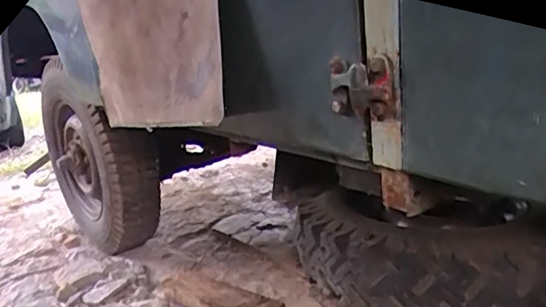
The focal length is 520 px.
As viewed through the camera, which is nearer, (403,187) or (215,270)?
(403,187)

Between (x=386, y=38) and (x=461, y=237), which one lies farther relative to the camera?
(x=461, y=237)

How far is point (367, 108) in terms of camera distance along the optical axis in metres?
0.560

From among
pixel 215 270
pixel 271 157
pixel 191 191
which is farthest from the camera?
pixel 271 157

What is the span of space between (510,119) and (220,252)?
141.6 centimetres

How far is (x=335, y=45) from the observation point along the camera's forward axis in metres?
0.561

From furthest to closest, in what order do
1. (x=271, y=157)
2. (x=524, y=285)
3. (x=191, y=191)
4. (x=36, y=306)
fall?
(x=271, y=157) → (x=191, y=191) → (x=36, y=306) → (x=524, y=285)

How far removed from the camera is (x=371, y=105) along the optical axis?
0.551 metres

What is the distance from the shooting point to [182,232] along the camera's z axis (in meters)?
1.887

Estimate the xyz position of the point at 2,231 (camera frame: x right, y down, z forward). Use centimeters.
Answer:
(-109.2, 31.6, 211.2)

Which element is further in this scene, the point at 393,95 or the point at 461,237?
the point at 461,237

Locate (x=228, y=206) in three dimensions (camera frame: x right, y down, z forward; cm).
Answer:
(-17.8, 21.2, 207.0)

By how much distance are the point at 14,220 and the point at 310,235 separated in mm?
1548

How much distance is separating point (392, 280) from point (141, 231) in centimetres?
84.1

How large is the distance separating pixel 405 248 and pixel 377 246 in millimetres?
74

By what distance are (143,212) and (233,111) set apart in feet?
3.014

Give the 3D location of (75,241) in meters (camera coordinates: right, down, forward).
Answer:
(-0.744, 0.333, 1.975)

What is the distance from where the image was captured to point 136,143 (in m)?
1.464

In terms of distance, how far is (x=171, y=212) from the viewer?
2.046 meters

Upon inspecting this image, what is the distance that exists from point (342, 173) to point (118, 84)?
0.532 meters

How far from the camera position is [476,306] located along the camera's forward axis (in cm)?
107.3

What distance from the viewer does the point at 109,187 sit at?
1.497m

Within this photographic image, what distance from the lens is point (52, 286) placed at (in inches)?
62.39
